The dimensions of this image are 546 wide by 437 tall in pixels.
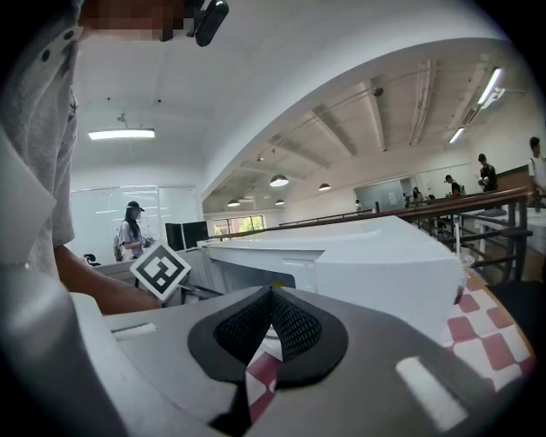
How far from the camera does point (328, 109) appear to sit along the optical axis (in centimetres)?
262.6

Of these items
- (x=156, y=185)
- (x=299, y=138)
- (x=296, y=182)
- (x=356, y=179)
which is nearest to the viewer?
(x=156, y=185)

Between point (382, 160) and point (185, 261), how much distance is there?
588.7 cm

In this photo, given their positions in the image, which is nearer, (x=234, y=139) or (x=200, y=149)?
(x=234, y=139)

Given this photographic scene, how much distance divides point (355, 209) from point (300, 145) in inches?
118.08

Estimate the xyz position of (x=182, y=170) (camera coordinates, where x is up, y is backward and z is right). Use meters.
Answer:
(1.220, -2.849, -2.304)

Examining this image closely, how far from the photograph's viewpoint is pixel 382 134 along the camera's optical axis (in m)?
3.10

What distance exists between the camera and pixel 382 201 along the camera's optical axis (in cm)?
391.6

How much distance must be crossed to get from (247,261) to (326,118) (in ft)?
13.72

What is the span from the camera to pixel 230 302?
0.08 meters

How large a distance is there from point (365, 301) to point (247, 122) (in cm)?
212.8

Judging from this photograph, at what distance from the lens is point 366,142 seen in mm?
3758

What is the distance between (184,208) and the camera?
2897 mm

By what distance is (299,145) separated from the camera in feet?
13.18

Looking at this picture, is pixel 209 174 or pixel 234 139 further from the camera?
pixel 209 174

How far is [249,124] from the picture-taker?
1.57m

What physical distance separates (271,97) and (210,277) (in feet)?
6.07

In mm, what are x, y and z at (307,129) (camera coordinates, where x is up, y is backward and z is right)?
(2558, -3279, 980)

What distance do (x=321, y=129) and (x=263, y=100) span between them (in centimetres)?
275.8

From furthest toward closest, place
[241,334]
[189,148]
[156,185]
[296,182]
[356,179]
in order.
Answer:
[296,182], [356,179], [189,148], [156,185], [241,334]

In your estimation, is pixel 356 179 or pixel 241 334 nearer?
pixel 241 334

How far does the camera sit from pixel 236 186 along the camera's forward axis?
16.961 ft

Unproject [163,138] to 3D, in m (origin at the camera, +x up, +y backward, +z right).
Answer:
(1.967, -2.374, -2.665)
